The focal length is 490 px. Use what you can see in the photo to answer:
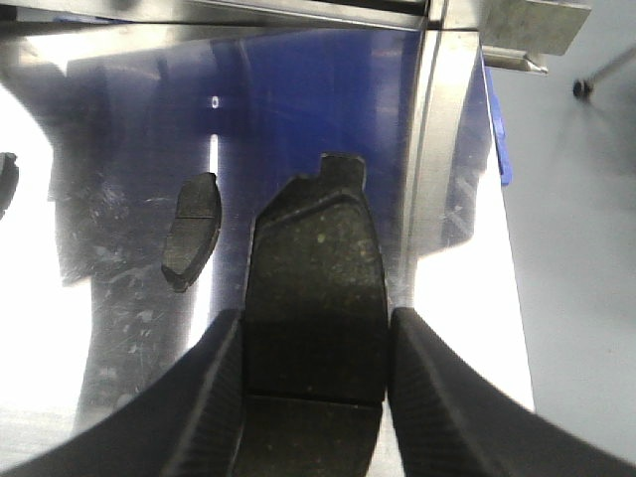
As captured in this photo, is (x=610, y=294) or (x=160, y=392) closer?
(x=160, y=392)

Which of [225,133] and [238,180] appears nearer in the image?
[238,180]

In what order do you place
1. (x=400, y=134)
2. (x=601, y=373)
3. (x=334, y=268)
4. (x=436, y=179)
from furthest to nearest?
(x=601, y=373) → (x=400, y=134) → (x=436, y=179) → (x=334, y=268)

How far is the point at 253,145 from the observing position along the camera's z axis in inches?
18.65

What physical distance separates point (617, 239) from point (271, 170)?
4.229ft

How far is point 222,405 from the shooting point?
0.094m

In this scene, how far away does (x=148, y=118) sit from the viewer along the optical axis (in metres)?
0.494

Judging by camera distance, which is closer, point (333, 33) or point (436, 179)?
point (436, 179)

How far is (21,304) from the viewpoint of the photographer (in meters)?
0.379

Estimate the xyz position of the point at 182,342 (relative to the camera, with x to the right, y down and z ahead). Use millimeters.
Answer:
(-100, 89, 362)

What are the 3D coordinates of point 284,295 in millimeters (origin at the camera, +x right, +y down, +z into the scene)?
(-8, 17, 111)

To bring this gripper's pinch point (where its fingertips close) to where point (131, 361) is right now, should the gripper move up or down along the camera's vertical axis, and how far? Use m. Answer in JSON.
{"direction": "down", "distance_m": 0.071}

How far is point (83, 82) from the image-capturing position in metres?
0.525

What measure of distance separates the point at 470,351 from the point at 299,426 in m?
0.270

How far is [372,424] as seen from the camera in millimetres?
115

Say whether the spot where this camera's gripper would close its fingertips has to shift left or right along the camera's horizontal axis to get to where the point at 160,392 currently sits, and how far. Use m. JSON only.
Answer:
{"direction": "left", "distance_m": 0.026}

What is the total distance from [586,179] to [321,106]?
1.310 metres

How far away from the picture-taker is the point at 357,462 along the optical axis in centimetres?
11.8

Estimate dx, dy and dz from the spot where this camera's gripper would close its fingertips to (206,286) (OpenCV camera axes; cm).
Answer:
(-8.9, 2.2, 26.7)

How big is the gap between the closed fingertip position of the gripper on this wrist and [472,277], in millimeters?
292

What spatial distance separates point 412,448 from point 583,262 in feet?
4.589

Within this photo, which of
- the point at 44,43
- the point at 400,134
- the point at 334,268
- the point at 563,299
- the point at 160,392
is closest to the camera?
the point at 160,392

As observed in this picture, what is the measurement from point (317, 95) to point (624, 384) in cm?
106.7

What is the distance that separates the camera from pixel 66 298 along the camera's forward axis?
38.2cm

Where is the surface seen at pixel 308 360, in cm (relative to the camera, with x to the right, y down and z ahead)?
(-0.2, 3.2, 11.1)

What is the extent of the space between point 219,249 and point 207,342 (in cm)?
31.3

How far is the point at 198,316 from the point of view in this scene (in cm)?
37.3
